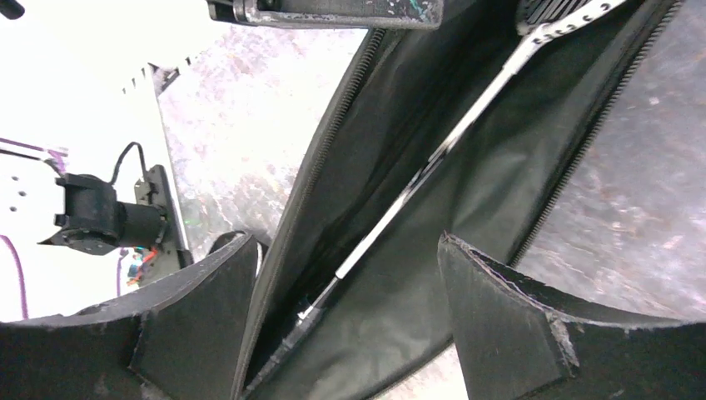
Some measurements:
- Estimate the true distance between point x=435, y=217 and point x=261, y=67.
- About 33.7 centimetres apart.
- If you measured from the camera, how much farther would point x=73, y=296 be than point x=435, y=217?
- It's 31.9 centimetres farther away.
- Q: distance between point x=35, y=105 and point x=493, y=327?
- I'd say 83.2 centimetres.
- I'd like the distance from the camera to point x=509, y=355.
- Approximately 8.3 centimetres.
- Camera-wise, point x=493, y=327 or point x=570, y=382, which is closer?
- The closer one is point x=570, y=382.
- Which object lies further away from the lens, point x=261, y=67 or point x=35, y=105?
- I'd go with point x=35, y=105.
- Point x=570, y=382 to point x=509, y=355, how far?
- Best guess: 2.2 centimetres.
